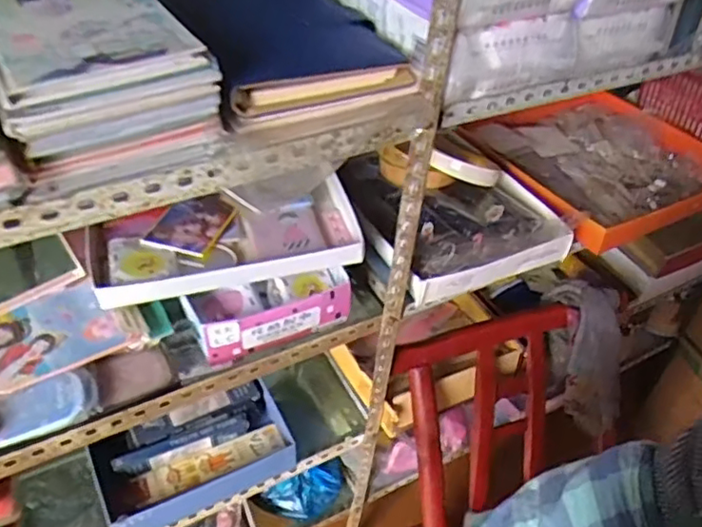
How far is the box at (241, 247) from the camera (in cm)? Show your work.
Edges: (88, 272), (357, 218)
True size: about 32.9 cm
Size in the image = sqrt((357 - 88)^2 + (272 - 218)^2) = 274 px
Focal length: about 630 px
Distance = focal length * true size / size in the image = 630 * 32.9 / 274 = 75.6 cm
